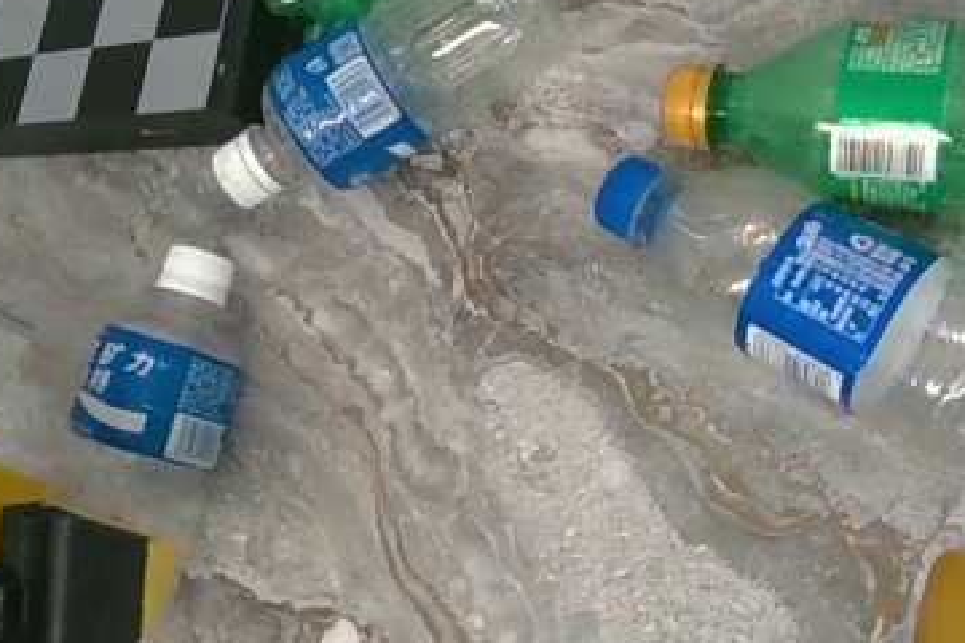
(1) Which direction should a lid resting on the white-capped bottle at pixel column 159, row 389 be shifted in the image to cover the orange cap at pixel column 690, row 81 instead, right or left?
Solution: Right.
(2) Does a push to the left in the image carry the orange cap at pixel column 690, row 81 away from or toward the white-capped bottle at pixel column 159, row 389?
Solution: Toward.
